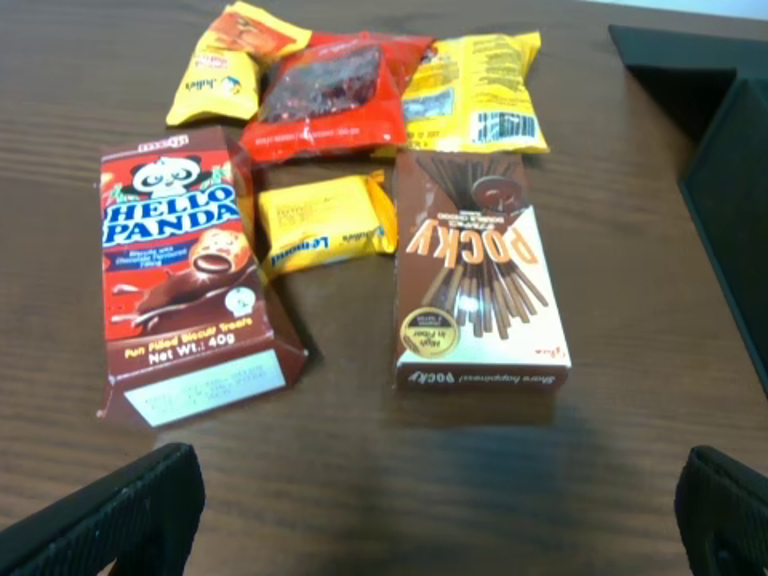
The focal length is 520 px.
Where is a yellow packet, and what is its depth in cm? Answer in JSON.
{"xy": [327, 218], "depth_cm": 26.4}
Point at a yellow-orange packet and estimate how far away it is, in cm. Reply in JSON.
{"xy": [248, 39], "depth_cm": 36.4}
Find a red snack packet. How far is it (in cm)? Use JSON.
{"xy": [330, 112], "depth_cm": 30.7}
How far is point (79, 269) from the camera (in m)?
0.262
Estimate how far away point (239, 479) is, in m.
0.205
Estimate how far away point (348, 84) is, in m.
0.320
